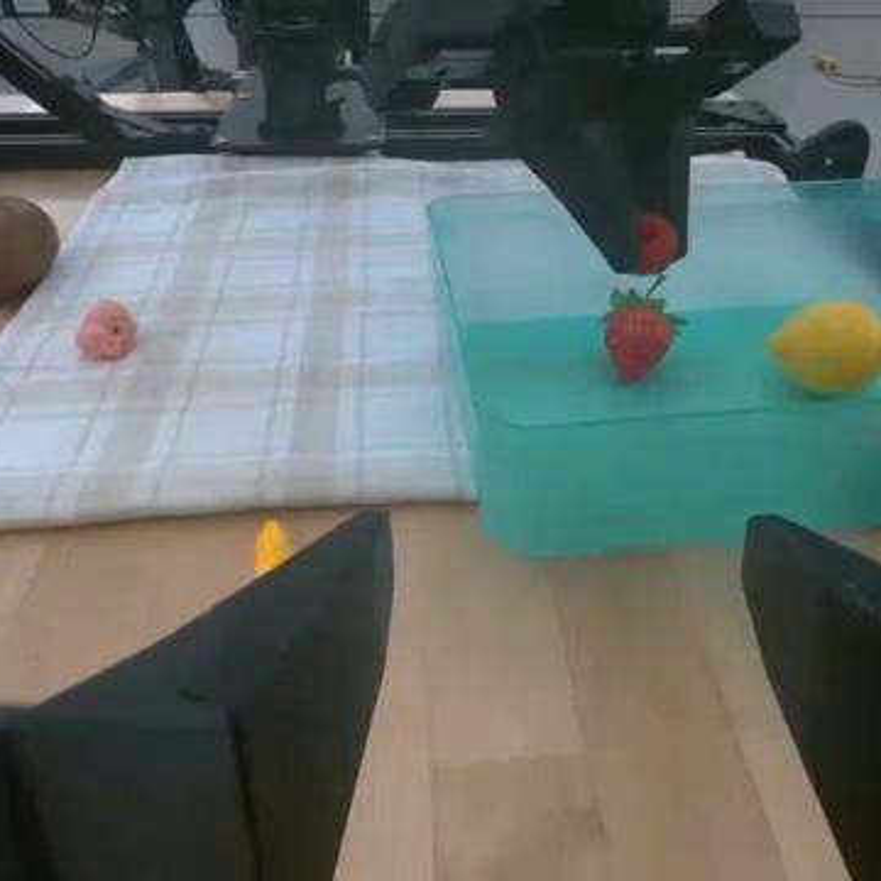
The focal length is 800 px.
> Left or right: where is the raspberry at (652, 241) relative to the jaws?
right
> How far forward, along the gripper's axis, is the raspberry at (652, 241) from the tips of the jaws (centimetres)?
21.6
